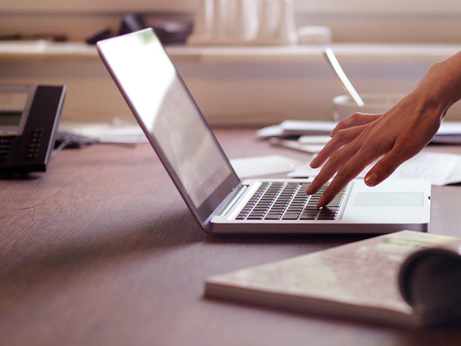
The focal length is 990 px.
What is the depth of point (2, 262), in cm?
94.9
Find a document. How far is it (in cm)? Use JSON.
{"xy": [264, 165], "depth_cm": 132.2}
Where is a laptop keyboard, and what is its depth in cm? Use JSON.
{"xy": [288, 202], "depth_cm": 106.3}
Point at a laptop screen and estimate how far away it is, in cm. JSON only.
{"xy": [169, 120], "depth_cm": 105.6}
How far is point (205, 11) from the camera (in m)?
1.787
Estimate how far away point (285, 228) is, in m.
0.989
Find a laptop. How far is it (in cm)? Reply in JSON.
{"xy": [218, 173], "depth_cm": 111.7}
